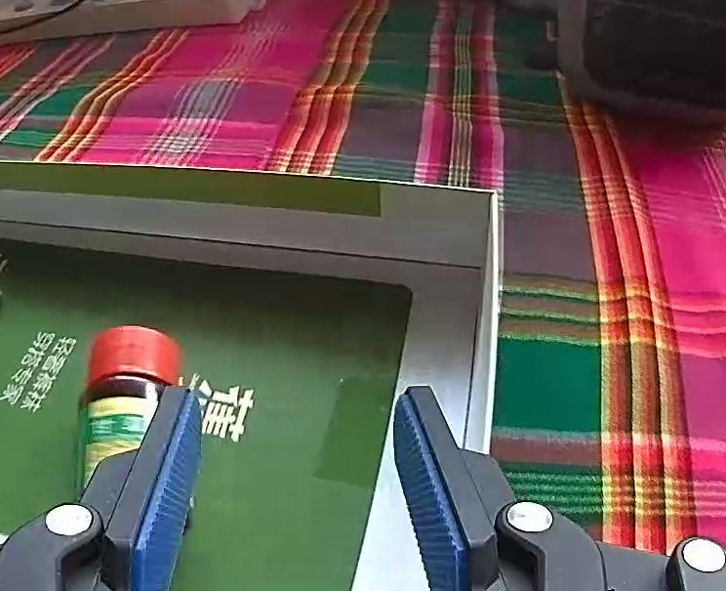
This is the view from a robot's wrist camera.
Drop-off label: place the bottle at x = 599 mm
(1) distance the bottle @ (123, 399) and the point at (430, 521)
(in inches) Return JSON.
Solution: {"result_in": 3.5}
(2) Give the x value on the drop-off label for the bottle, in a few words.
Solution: 599 mm
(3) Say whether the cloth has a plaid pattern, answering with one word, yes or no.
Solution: Yes
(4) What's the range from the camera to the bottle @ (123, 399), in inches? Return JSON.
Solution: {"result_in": 5.6}
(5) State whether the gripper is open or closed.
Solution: It is open.
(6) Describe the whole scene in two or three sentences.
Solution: A gripper with blue ridged pads reaches over a shallow box with a green and white interior, which holds a dark bottle with a red cap. The box sits on a colorful plaid cloth of pink, green, red and yellow. Parts of a pale object and a dark object show along the top edge.
